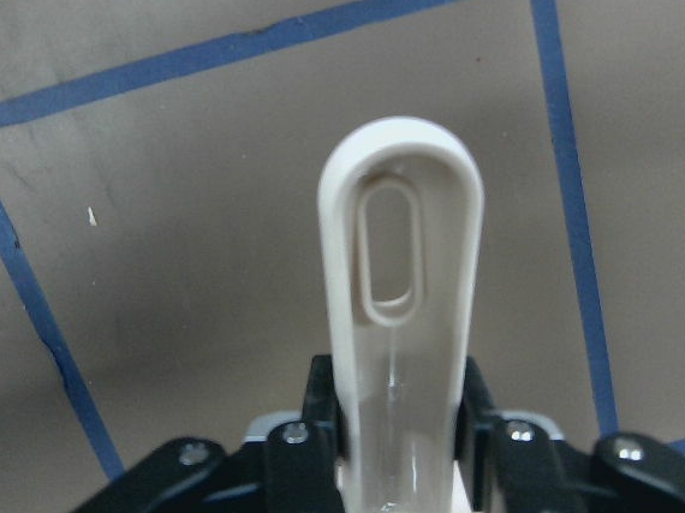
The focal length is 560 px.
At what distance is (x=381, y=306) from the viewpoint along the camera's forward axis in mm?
156

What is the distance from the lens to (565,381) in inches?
10.46

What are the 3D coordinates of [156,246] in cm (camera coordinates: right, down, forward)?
(-7.9, -0.4, 24.1)

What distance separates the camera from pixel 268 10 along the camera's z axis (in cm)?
21.4

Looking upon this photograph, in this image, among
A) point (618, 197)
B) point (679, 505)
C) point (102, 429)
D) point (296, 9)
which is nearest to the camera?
point (679, 505)

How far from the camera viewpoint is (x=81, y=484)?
0.275 metres

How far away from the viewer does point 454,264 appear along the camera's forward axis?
0.472ft

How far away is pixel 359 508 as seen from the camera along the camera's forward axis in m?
0.162

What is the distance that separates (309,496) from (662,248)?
0.731 ft

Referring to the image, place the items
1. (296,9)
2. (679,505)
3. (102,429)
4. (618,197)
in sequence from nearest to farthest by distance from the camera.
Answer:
(679,505) < (296,9) < (618,197) < (102,429)

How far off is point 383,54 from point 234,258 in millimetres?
105

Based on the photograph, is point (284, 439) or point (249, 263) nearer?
point (284, 439)

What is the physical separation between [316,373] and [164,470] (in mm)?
49

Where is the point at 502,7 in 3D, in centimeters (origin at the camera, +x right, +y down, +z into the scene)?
(6.3, -9.7, 21.6)

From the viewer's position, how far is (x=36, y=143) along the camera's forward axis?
0.743ft

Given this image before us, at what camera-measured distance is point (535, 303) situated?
25.3 centimetres

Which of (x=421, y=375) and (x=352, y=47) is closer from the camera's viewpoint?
(x=421, y=375)

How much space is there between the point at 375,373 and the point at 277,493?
0.256ft

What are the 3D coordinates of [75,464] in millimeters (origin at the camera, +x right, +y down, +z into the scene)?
(-127, 99, 272)

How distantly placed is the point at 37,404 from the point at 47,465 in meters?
0.033

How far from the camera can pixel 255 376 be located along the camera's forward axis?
10.26 inches

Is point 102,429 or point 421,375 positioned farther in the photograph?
point 102,429

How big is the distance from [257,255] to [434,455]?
0.117 metres
